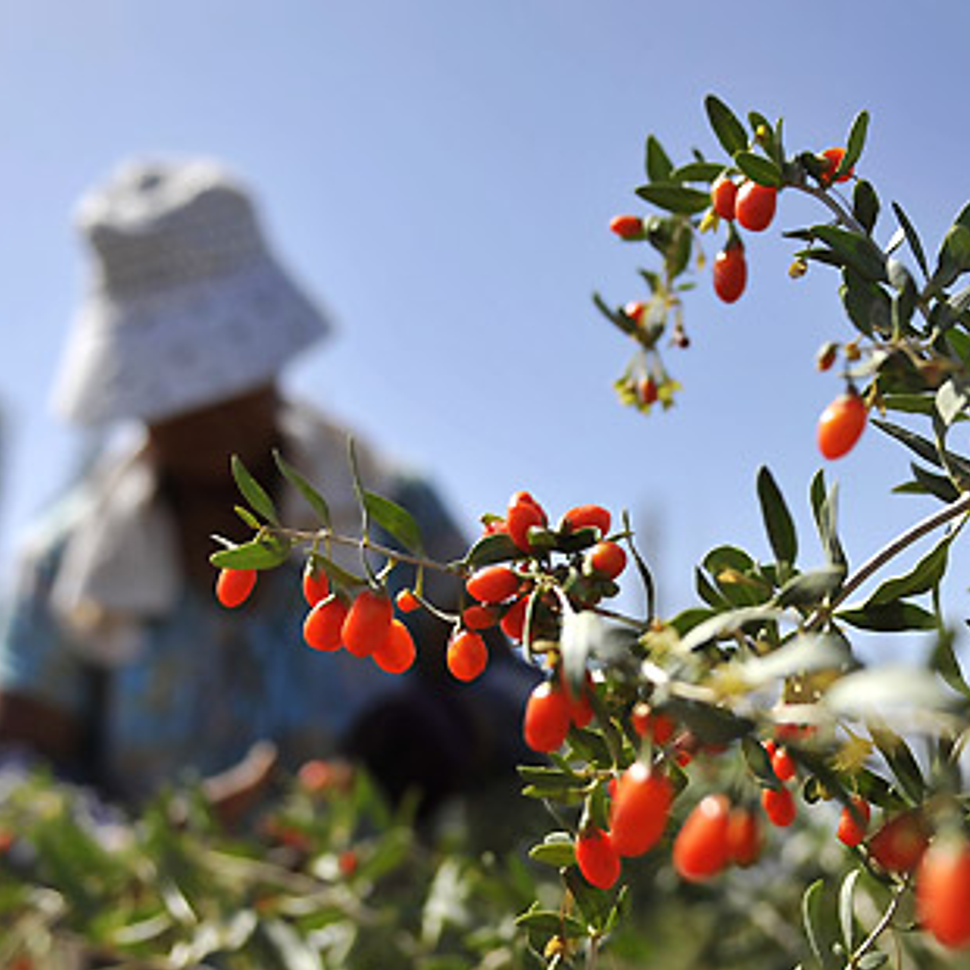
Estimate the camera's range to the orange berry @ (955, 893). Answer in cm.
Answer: 26.6
